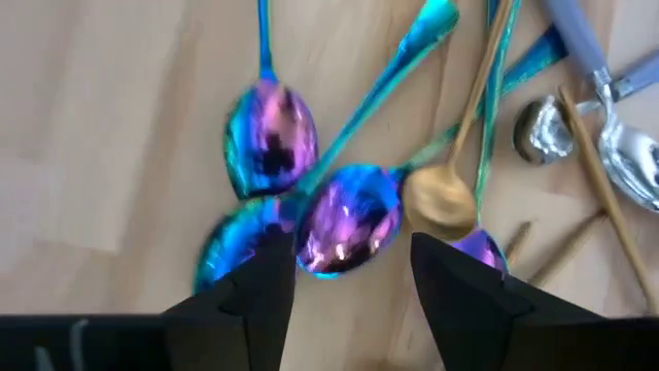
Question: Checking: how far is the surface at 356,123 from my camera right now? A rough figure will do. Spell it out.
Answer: One hundred sixty-eight millimetres.

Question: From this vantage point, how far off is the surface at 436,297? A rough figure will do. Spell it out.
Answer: Ninety millimetres.

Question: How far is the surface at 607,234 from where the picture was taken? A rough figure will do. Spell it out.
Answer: One hundred eighty-one millimetres.

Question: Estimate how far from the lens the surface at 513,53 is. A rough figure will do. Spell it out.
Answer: One hundred eighty-two millimetres.

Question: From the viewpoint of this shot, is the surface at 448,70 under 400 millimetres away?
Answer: Yes.

